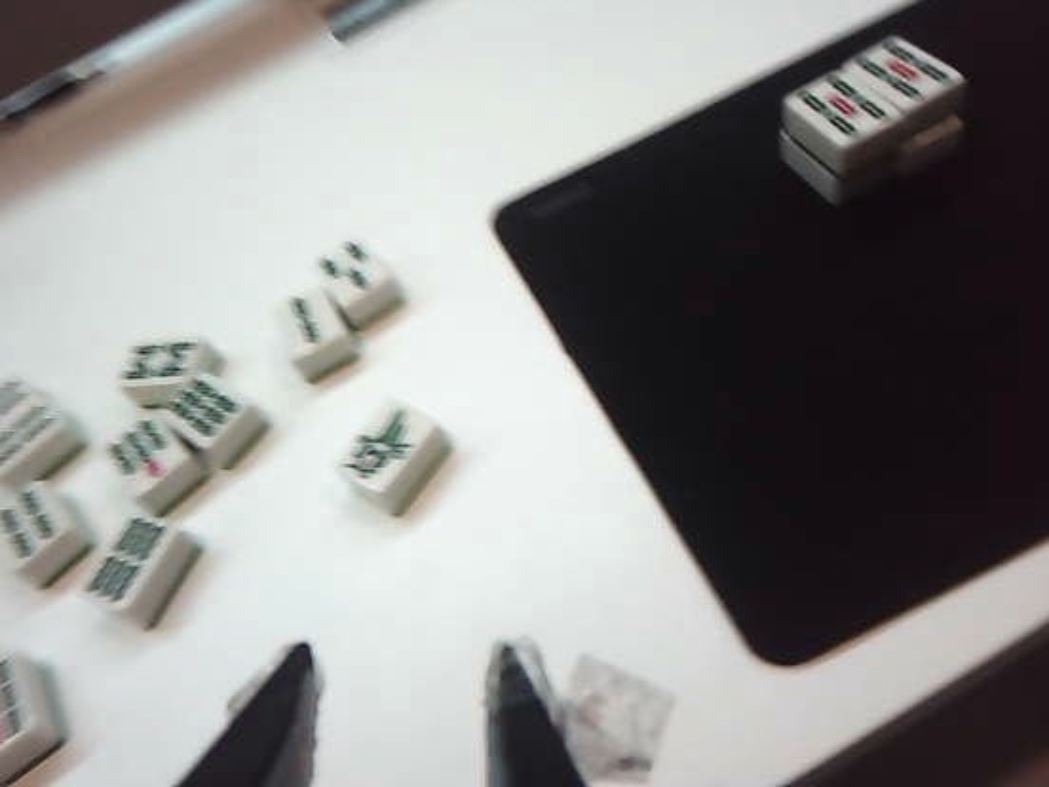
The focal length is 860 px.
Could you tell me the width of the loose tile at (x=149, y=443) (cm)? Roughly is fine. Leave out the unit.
5
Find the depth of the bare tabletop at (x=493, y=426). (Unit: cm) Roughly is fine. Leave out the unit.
40
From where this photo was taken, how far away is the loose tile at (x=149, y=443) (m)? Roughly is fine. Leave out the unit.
0.43
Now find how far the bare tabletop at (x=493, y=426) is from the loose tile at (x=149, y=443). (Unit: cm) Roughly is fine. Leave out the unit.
17
